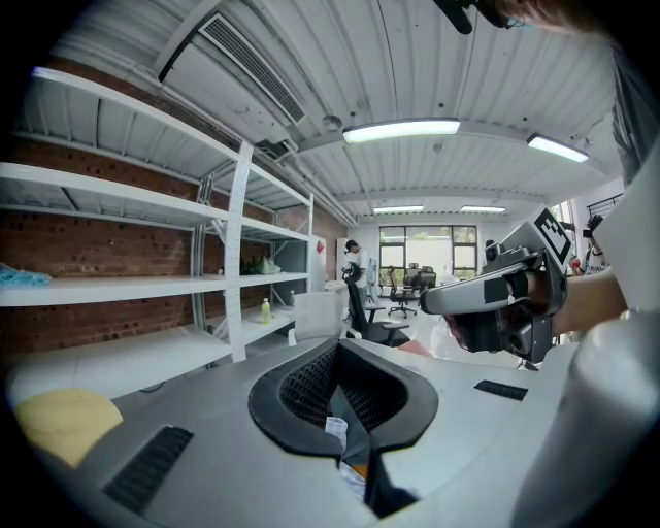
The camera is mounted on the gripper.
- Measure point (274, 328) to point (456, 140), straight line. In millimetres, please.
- approx. 3277 mm
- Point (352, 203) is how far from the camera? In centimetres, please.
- approx. 422.5 cm
